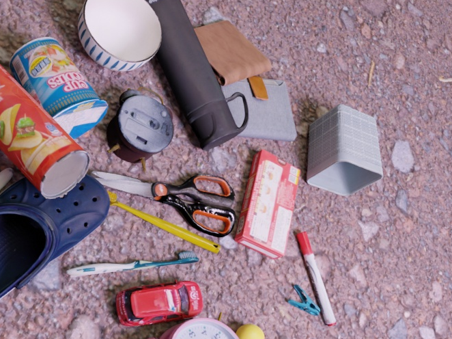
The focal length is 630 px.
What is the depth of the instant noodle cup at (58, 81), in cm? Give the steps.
Edge pixels: (24, 43), (92, 128)
Real size: about 13.6 cm
Size in pixels = sqrt((92 - 24)^2 + (128 - 43)^2) = 109 px
Depth = focal length * real size / size in pixels = 630 * 13.6 / 109 = 78.6 cm
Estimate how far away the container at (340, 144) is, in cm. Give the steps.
Edge pixels: (344, 104), (344, 195)
Real size: about 14.5 cm
Size in pixels = 195 - 104 = 91 px
Depth = focal length * real size / size in pixels = 630 * 14.5 / 91 = 100.4 cm
